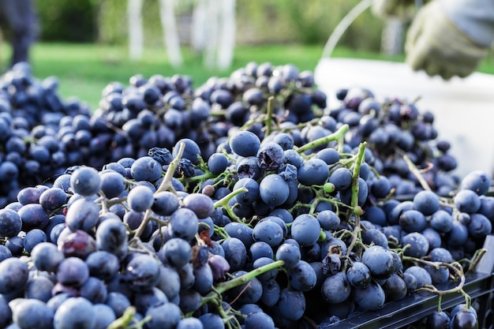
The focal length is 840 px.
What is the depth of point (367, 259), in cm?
41.2
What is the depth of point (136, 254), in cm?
35.0
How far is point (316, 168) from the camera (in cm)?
43.1
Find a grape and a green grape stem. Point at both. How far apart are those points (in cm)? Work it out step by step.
Grape: at (112, 237), depth ≈ 34.4 cm
Green grape stem: at (356, 199), depth ≈ 44.2 cm
Offset across the image ≈ 11.3 cm
Depth offset = 44.2 − 34.4 = 9.8 cm
Distance = √(offset across the image² + depth offset²) = √(11.3² + 9.8²) = 15.0 cm
